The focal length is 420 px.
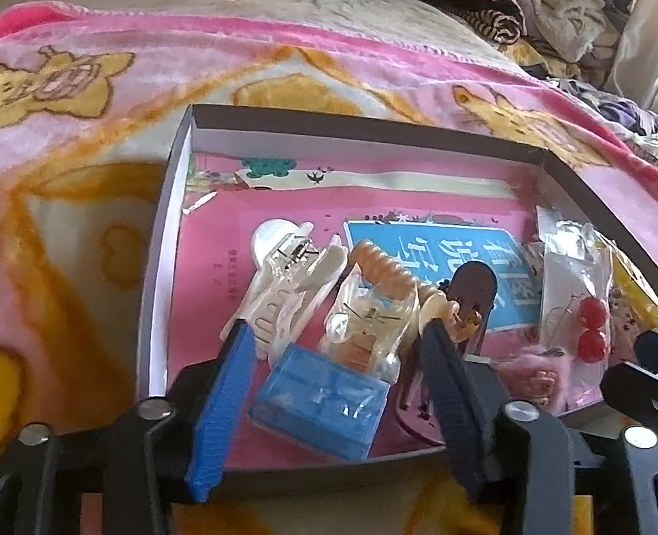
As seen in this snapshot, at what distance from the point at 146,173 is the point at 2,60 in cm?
34.3

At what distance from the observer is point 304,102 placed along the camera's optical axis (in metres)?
0.370

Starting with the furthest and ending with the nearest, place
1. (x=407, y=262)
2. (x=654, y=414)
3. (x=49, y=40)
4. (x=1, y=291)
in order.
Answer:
(x=49, y=40)
(x=407, y=262)
(x=1, y=291)
(x=654, y=414)

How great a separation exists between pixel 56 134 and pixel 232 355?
267mm

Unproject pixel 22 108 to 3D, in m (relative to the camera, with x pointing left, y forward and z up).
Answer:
(0.272, 0.276, 0.132)

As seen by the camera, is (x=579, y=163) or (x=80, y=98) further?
(x=579, y=163)

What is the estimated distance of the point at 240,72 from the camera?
0.392 m

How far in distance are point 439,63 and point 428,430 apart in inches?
24.35

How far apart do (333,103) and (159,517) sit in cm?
38.3

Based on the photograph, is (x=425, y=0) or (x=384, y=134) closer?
(x=384, y=134)

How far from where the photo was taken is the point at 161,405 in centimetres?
7.9

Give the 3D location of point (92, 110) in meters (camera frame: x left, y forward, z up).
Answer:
(0.196, 0.289, 0.125)

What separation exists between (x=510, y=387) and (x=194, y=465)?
0.426 ft

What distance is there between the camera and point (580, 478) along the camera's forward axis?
0.063 meters

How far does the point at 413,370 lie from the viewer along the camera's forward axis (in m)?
0.168

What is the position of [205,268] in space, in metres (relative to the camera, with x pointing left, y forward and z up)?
(0.061, 0.202, -0.001)

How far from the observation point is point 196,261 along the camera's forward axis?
0.203m

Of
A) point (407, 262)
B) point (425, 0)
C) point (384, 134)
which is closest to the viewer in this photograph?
point (407, 262)

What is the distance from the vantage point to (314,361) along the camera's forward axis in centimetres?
15.0

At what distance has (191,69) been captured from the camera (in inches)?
14.88

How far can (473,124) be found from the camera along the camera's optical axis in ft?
1.419

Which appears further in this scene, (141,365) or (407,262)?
(407,262)

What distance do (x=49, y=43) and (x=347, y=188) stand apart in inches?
17.26
